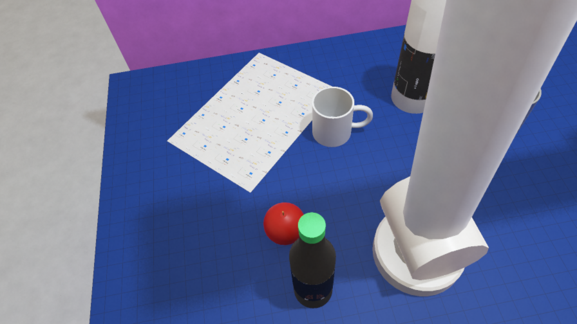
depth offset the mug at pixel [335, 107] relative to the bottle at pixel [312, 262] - 31.0 cm.
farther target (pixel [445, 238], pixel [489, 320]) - Pixel [489, 320].
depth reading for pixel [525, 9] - 24.0 cm.
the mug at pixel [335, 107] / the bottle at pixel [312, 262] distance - 38.8 cm.
